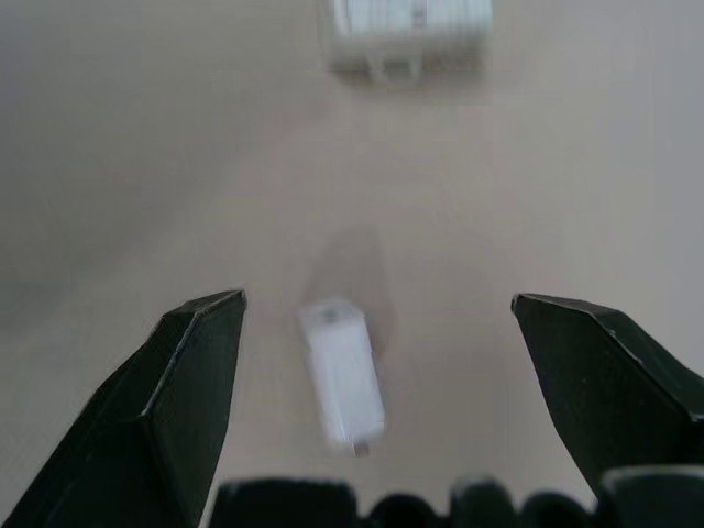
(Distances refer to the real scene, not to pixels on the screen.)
The vector from the point at 377,226 to the point at 440,31 has a length of 8.0 centimeters.
The distance of the point at 208,348 from the point at 355,332 is about 9.0 centimeters.
The point at 131,372 appears at a camera distance of 6.4 centimeters.
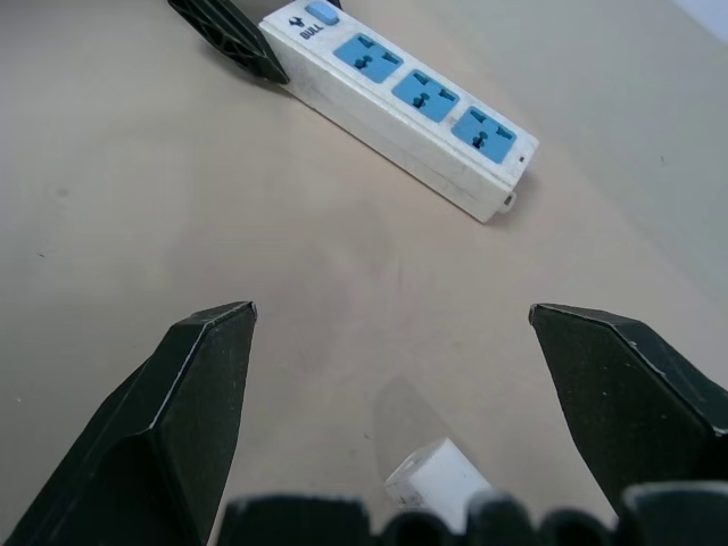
The vector from the charger at 439,479 to the point at 509,162 has a length of 17.7 centimeters.
The distance of the point at 406,167 from the point at 155,246 is about 14.8 centimeters.
The point at 155,246 appears at a camera distance of 20.4 centimeters.
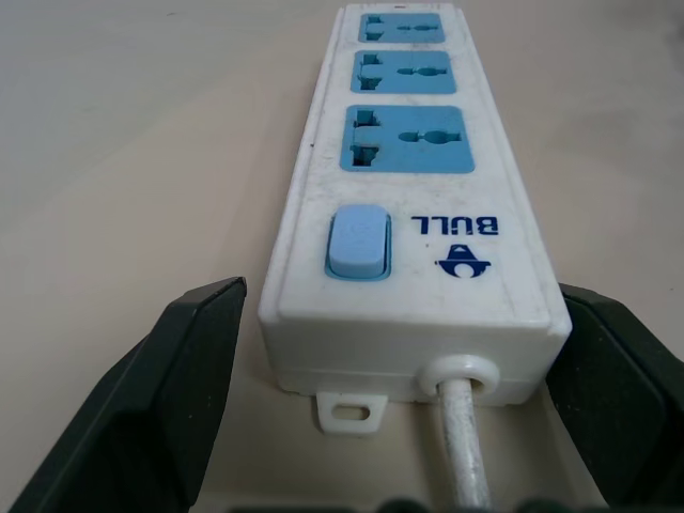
The vector from the point at 425,44 to the blue switch at 357,242 has a length of 10.2 centimeters.
The distance of the point at 602,313 from the point at 294,444 is about 6.7 centimeters.
The point at 406,483 appears at a camera distance of 8.6 centimeters.
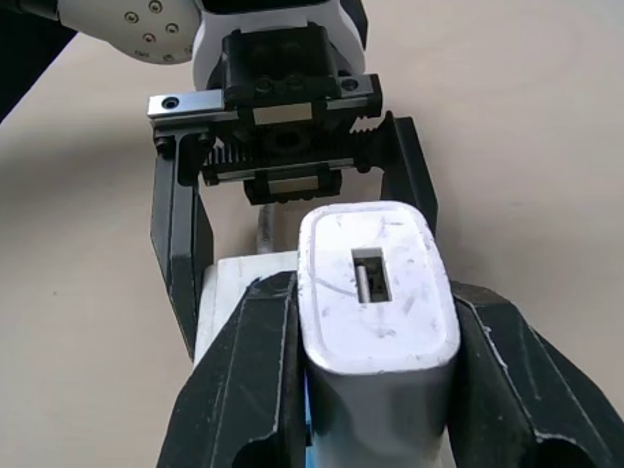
The vector from the point at 342,38 to the white charger at 377,328 has a length of 13.8 centimeters.
The distance of the point at 328,341 from the point at 377,392 is about 1.0 centimeters.
The white charger at 377,328 appears at a camera distance of 7.6 centimeters.
